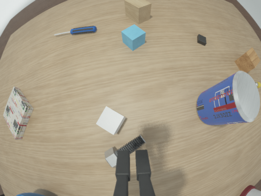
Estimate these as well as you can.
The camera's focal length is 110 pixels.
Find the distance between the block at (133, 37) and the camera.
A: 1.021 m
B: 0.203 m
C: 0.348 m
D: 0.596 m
B
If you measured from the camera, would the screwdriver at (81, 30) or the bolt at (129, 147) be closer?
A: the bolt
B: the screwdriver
A
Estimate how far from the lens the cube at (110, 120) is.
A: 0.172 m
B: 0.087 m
A
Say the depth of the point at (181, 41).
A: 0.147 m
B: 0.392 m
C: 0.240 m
C
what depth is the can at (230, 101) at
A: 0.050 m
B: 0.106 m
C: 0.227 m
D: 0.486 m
B
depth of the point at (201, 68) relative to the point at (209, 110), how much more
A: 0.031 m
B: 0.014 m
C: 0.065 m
C
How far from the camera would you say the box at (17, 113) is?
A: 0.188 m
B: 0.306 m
A
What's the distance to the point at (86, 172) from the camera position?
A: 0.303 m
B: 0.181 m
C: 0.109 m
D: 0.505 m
B
